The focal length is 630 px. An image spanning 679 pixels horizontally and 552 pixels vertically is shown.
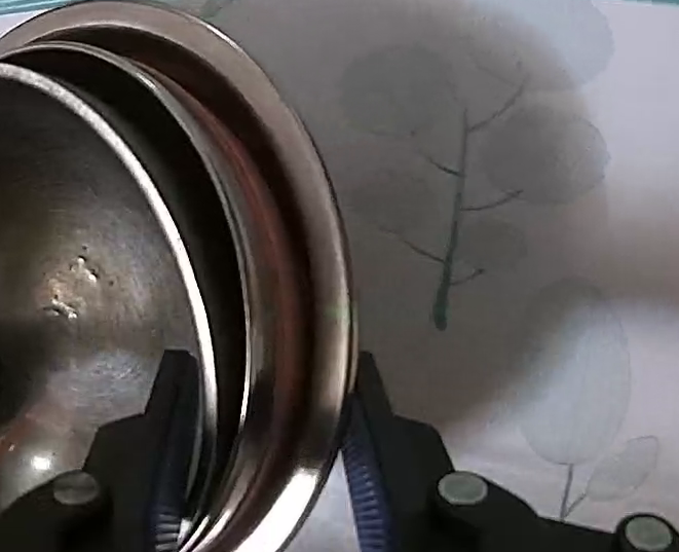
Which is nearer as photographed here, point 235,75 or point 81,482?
point 81,482

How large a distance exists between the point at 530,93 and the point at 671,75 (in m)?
0.043

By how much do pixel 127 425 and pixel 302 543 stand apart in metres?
0.130

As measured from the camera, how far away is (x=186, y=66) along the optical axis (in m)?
0.118

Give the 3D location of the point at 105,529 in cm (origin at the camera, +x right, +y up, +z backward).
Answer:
(-2.9, -3.4, -7.3)

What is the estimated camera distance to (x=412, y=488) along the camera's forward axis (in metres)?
0.086

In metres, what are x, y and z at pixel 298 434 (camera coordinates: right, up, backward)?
(-0.007, -0.029, -0.112)

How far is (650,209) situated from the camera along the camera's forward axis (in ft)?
0.524

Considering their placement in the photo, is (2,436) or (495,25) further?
(495,25)

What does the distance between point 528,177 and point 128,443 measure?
0.130 m

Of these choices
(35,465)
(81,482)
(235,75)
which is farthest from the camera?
(35,465)

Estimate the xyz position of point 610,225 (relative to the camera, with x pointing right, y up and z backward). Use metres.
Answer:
(0.076, 0.012, -0.164)

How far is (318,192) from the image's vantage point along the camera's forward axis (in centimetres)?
11.1

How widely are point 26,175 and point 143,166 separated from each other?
1.84 inches

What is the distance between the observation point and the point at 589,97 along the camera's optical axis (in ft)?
0.537

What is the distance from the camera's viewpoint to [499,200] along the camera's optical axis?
17.5 cm

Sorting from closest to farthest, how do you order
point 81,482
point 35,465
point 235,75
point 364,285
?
point 81,482
point 235,75
point 35,465
point 364,285

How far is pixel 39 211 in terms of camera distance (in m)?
0.128

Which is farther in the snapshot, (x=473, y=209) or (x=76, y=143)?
(x=473, y=209)

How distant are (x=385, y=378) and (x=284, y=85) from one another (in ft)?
0.324

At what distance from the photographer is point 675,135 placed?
15.6 cm

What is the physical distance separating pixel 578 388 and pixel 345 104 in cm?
11.1

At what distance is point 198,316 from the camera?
0.098m
